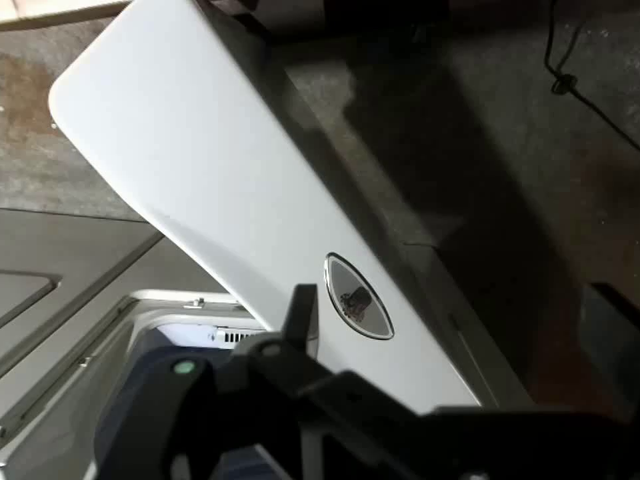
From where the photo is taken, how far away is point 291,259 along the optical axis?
394 millimetres

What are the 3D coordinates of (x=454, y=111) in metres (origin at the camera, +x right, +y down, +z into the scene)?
(0.331, -0.318, 1.184)

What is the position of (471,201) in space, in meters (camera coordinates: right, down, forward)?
(0.398, -0.102, 1.256)

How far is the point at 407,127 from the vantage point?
1.205 metres

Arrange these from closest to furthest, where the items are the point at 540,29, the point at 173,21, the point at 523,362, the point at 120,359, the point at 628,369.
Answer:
the point at 628,369 < the point at 173,21 < the point at 120,359 < the point at 540,29 < the point at 523,362

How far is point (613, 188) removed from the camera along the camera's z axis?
122.6cm

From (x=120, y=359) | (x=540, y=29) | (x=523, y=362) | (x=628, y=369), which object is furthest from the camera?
(x=523, y=362)

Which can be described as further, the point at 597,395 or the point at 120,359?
the point at 597,395

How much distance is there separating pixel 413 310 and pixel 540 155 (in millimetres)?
944

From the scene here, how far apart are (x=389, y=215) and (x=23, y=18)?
0.955 meters

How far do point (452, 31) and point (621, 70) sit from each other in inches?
16.76

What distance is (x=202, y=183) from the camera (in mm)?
368

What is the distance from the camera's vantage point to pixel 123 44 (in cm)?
32.6

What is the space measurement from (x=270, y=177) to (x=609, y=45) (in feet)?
3.626

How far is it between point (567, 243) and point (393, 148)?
0.548 meters

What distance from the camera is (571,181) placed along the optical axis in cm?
122.5

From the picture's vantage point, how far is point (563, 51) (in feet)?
3.685

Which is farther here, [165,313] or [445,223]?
[445,223]

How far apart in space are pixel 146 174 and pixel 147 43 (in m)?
0.086

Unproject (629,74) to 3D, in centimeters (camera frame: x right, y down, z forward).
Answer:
(74.9, -40.2, 113.1)

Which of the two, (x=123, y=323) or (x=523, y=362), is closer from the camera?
(x=123, y=323)

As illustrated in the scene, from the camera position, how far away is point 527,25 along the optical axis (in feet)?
3.640

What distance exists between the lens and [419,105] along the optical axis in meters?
1.184
